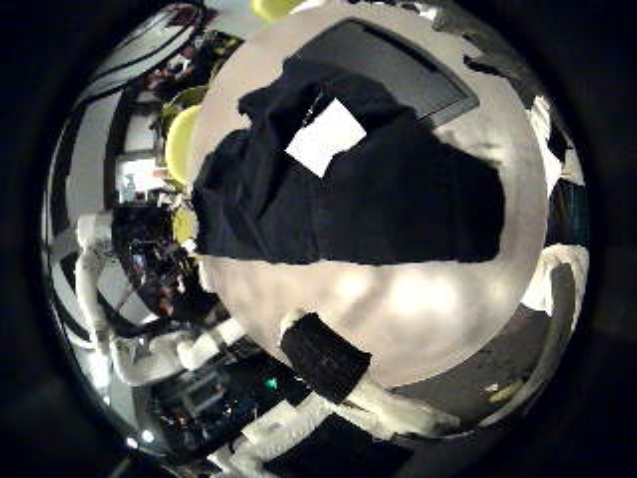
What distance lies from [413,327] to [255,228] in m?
0.255

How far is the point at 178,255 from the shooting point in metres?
0.253

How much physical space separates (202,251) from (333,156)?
46.7 centimetres

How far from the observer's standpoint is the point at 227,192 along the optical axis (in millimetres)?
223

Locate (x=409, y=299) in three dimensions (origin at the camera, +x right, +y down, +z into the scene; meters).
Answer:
(0.105, 0.071, 0.140)

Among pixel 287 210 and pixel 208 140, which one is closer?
pixel 287 210

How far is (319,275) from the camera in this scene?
202 mm

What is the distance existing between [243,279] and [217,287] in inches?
9.82

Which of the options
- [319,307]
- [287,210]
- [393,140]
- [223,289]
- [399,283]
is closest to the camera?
[393,140]

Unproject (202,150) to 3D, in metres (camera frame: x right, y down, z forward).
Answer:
(-0.341, -0.259, 0.350)

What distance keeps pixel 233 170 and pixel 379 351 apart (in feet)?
1.140

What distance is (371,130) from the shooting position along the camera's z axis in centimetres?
9.6

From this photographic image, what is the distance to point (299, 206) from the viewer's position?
0.164m

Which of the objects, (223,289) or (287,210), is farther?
(223,289)

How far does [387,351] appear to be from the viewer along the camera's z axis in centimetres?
16.5

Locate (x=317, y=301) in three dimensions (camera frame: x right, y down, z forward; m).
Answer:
(0.006, 0.101, 0.215)

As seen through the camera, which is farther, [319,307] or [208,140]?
[208,140]

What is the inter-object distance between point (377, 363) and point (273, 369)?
457 millimetres

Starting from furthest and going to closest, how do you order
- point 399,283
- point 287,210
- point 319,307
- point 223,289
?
point 223,289 > point 319,307 > point 287,210 > point 399,283

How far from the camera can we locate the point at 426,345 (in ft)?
0.432

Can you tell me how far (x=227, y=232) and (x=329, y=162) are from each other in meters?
0.248

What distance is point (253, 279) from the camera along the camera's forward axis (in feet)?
1.003

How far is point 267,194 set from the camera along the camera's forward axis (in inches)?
7.35
